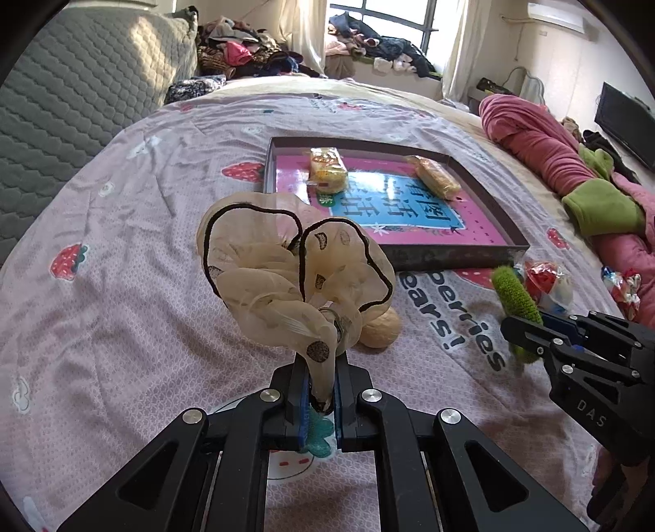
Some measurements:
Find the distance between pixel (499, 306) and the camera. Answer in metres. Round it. ~0.20 m.
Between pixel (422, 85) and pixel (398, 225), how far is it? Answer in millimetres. ~2941 mm.
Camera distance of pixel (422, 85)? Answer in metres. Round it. ~2.03 m.
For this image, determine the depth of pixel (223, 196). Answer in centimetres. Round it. ~26 cm.
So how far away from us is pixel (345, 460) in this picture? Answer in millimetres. ~116 mm.
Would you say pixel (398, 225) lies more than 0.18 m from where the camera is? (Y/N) Y.
